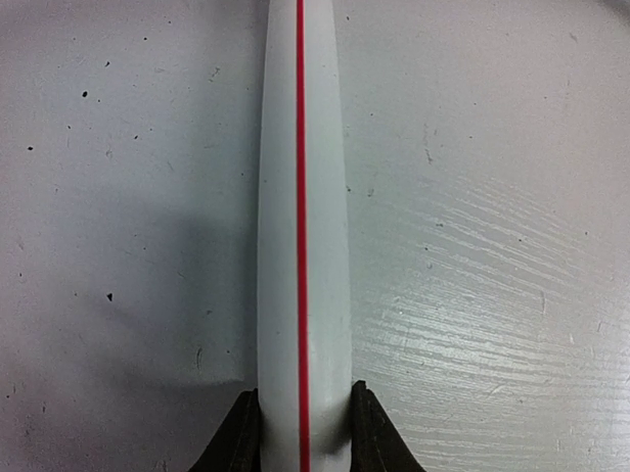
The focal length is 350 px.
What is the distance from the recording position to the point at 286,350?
87 mm

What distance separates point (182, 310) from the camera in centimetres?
10.4

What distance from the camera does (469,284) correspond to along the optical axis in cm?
10.7

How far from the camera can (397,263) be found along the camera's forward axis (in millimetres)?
108

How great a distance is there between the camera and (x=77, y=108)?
4.79 inches

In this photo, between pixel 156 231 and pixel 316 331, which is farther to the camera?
pixel 156 231

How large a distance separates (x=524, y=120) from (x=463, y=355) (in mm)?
97

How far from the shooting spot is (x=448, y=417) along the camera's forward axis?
3.82 inches

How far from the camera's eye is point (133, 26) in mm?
132

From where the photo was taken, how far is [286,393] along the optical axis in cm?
8.3

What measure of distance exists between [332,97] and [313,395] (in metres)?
0.10

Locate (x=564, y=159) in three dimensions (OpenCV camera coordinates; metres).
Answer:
(0.104, -0.031, 0.118)

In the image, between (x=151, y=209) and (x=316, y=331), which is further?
(x=151, y=209)

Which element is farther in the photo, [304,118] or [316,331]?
[304,118]

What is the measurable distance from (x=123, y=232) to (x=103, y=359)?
0.149 feet

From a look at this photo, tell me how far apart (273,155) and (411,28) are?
0.09 m

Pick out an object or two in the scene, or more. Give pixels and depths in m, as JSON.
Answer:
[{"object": "white tabletop", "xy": [483, 243], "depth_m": 0.110}]

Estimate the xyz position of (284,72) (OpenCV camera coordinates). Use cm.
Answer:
(-1.1, -5.9, 11.6)
